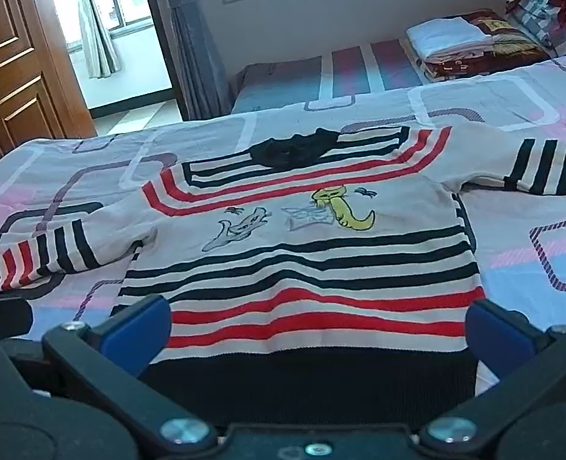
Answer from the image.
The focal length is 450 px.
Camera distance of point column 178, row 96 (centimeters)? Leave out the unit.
245.5
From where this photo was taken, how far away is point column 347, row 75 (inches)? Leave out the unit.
74.9
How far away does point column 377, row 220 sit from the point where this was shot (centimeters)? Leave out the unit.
56.3
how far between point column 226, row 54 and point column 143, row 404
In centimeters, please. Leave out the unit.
242.2
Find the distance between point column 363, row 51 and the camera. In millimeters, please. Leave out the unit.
2146
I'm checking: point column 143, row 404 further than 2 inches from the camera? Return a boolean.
true
